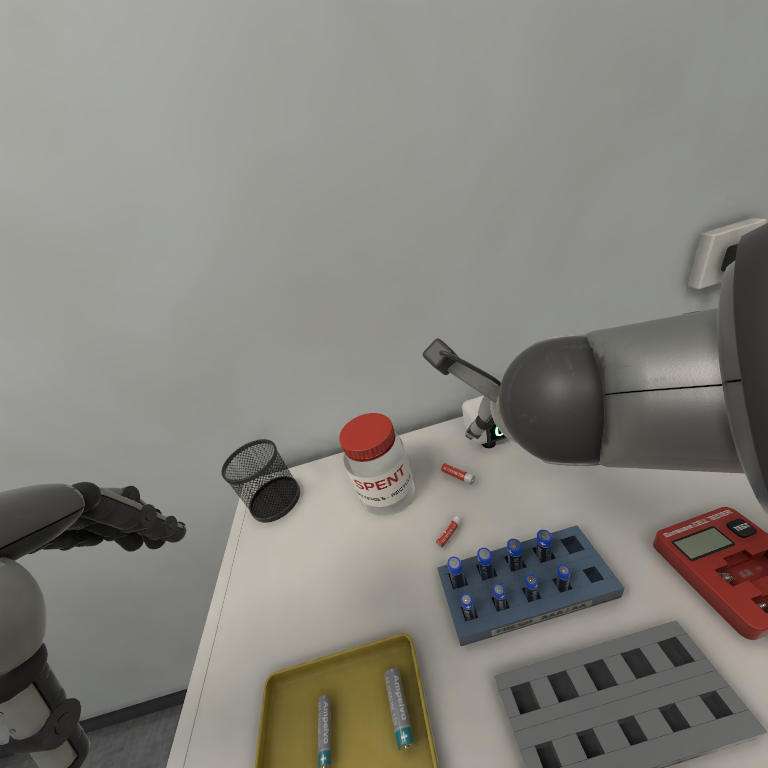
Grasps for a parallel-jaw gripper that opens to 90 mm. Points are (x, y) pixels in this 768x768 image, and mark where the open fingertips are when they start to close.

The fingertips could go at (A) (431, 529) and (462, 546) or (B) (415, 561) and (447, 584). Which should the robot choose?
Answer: A

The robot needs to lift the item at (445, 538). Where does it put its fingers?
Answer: [[439, 526], [460, 540]]

